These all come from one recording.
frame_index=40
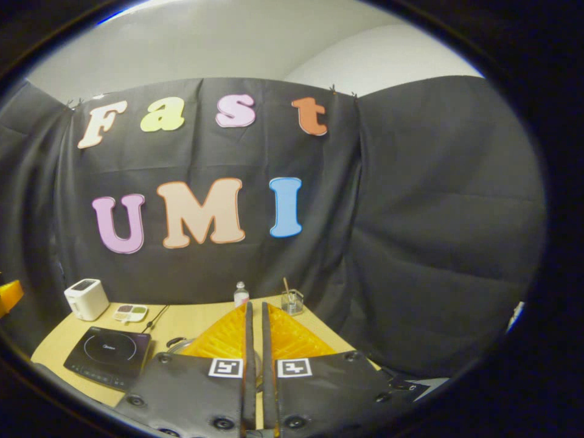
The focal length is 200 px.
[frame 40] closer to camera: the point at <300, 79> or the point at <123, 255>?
point at <123, 255>

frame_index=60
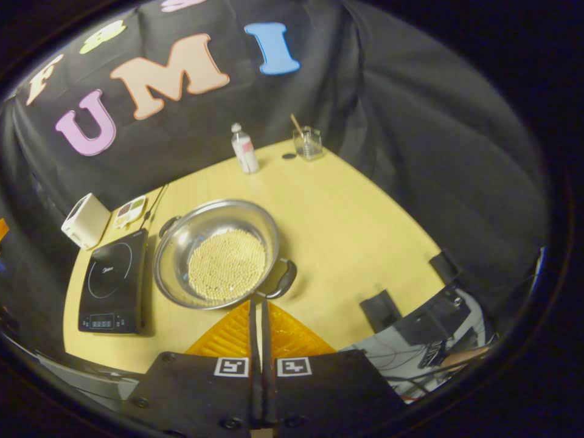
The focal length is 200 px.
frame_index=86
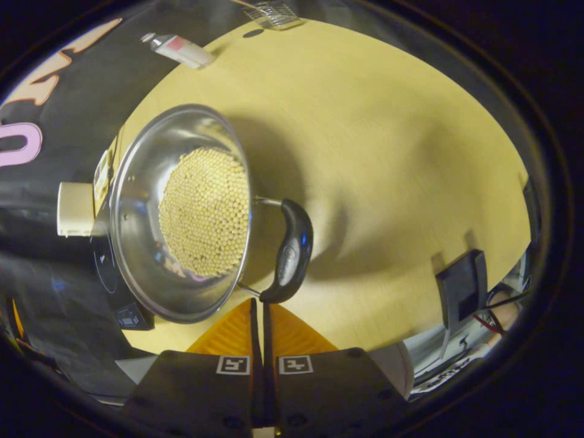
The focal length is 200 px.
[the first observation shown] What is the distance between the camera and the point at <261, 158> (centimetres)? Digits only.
85.9

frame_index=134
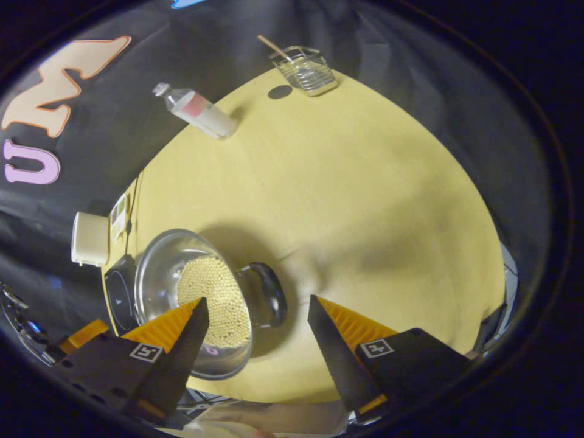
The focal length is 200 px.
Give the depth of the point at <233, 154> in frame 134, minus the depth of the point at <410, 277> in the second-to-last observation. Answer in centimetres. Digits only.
17.6

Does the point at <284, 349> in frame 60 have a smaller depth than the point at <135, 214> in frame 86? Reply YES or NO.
YES

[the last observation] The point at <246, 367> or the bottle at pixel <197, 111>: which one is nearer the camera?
point at <246, 367>

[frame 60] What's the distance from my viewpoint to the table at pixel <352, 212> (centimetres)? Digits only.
45.7

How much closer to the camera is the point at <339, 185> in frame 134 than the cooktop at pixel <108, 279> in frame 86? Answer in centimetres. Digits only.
5.1

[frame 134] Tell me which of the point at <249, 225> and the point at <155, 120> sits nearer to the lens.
point at <249, 225>

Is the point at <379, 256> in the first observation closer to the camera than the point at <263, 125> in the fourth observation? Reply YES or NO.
NO

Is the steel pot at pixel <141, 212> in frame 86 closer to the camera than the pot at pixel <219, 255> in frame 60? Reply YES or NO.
YES

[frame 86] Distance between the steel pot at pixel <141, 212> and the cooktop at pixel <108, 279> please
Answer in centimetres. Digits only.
28.6

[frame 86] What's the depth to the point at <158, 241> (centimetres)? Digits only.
25.1

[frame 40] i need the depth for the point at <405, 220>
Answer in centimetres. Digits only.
78.2

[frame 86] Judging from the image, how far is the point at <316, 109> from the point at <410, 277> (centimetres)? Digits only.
22.9

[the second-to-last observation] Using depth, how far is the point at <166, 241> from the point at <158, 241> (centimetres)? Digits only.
1.5

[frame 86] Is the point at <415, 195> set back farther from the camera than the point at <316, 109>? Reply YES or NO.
NO

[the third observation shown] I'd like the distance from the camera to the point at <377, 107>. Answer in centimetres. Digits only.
17.4

